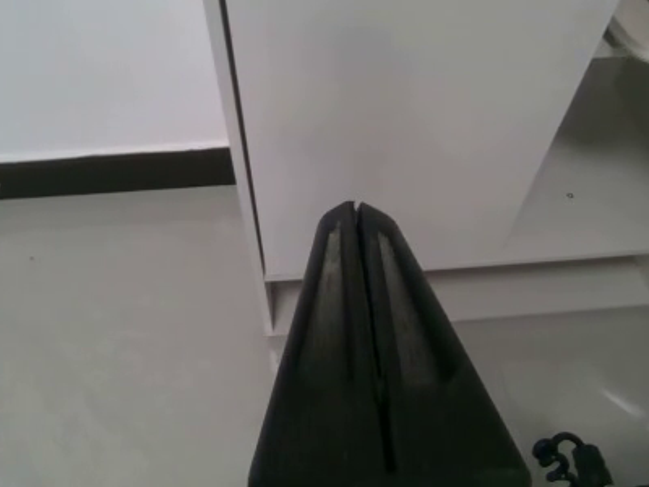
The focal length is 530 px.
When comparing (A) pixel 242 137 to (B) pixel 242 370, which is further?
(B) pixel 242 370

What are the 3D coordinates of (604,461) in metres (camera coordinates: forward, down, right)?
(0.497, 0.203, 0.259)

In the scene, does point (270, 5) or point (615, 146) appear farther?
point (615, 146)

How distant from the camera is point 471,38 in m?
0.30

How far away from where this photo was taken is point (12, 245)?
2.065 ft

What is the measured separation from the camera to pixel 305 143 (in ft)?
1.14

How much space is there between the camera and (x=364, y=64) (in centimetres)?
30.5

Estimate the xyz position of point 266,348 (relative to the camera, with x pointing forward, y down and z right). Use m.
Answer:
(0.564, 0.111, -0.063)

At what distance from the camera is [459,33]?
0.30 meters

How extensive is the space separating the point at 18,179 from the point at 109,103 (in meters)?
0.17

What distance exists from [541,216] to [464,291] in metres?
0.12

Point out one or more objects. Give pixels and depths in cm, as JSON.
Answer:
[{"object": "floor", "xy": [39, 369], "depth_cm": 54.4}]

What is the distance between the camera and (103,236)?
64.1 centimetres

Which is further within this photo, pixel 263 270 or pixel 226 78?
pixel 263 270

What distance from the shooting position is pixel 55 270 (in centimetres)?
61.2

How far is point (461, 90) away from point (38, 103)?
1.537ft

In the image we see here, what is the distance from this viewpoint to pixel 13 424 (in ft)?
1.67

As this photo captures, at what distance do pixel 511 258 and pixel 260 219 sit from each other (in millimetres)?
237
